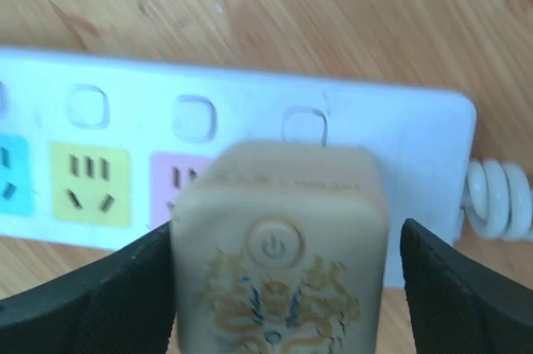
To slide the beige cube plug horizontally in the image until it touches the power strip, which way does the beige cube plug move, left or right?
left
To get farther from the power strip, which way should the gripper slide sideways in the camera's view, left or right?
right
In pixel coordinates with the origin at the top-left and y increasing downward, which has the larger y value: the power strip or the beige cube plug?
the beige cube plug
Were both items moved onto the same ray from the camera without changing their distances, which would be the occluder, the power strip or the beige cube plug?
the beige cube plug
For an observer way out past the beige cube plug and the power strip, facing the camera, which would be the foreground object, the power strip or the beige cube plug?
the power strip
